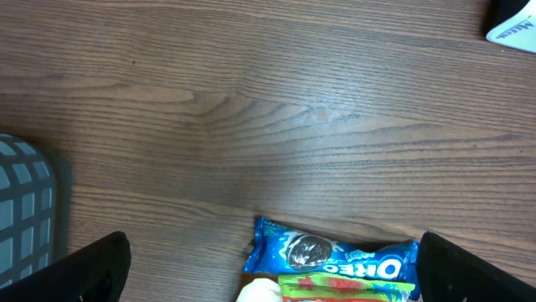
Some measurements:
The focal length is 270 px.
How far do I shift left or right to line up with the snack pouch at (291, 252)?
2.2 centimeters right

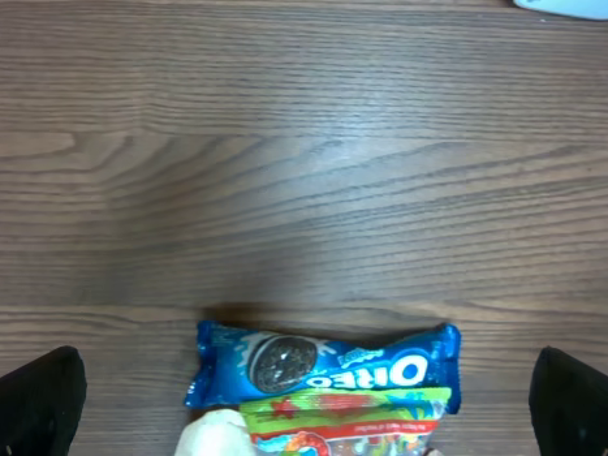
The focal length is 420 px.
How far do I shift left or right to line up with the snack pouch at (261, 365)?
2.7 centimeters left

